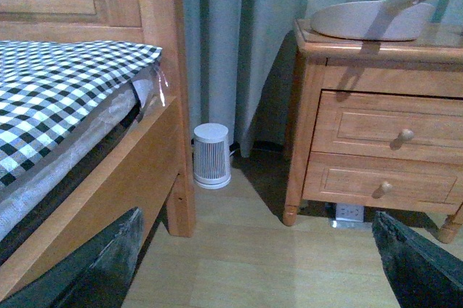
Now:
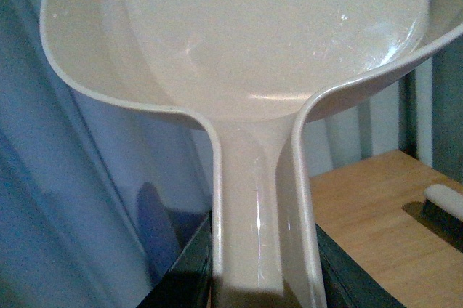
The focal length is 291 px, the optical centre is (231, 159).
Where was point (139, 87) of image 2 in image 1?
out of view
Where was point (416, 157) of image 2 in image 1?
out of view
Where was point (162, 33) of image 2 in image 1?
out of view
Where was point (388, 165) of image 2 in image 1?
out of view
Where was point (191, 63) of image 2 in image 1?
out of view
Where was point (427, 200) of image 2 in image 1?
out of view
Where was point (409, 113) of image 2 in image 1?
out of view
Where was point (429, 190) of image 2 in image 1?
out of view
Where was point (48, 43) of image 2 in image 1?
out of view
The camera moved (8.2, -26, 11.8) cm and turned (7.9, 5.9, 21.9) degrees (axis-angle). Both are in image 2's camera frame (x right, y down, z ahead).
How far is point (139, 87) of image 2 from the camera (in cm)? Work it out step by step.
In image 1: out of view, so can't triangulate
Estimated depth: about 18.3 cm
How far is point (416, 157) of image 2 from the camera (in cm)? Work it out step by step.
In image 1: out of view, so can't triangulate
Estimated depth: about 65.1 cm
